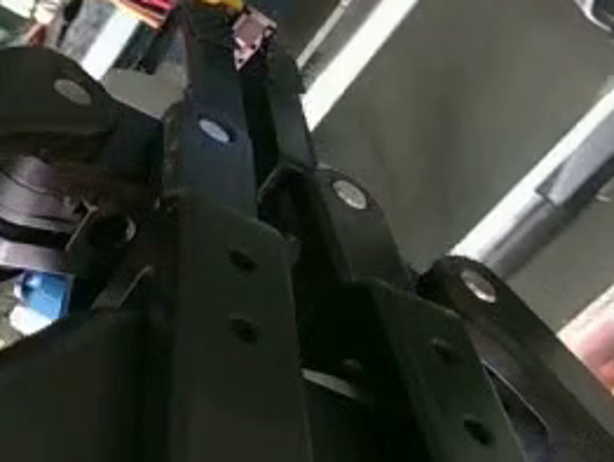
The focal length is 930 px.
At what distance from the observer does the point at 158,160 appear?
0.379 feet

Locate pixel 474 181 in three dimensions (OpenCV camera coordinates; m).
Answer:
(0.040, -0.012, 0.233)

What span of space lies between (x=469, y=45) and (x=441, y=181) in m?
0.039

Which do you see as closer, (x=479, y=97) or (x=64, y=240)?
(x=64, y=240)

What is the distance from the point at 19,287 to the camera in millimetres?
114

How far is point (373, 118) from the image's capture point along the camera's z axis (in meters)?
0.292

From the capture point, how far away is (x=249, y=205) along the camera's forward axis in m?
0.109

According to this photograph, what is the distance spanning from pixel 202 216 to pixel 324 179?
37 millimetres

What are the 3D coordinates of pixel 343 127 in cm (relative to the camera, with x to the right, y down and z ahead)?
(1.1, -3.4, 30.6)

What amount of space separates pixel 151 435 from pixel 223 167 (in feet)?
0.156

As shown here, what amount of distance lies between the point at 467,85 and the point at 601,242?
0.263 ft

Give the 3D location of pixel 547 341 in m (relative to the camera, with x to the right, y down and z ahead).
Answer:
(0.029, 0.013, 0.121)

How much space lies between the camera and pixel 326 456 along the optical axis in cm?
8.6

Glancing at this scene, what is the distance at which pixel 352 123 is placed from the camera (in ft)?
0.993

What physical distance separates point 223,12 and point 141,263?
0.069 metres

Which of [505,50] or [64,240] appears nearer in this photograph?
[64,240]

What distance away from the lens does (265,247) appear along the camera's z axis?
9.6 centimetres

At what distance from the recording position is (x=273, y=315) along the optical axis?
0.087 meters

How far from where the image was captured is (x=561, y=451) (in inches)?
4.37
